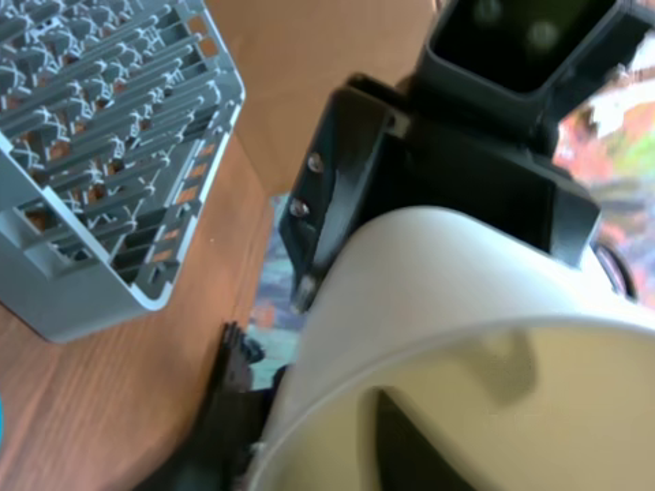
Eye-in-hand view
Pixel (572, 21) lies at roughly 13cm from the camera.
The nearer to the camera, of pixel (86, 138) and pixel (306, 224), is pixel (306, 224).
From the camera's viewpoint, the closer of pixel (446, 117) and pixel (206, 104) is pixel (446, 117).
In this image, the depth of pixel (217, 433) is roughly 8cm.
The direct distance between pixel (446, 117) and pixel (86, 138) works out to 40cm.
